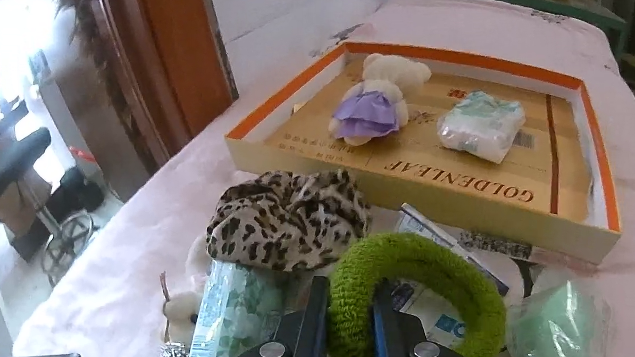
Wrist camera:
Turning the image 90 degrees clockwise, in which half would the orange-rimmed box located at (469, 196) land, bottom or top?

bottom

Discarding the one that sits higher in the picture, which of the cream plush bear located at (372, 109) or the leopard-print scrunchie is kept?

the leopard-print scrunchie

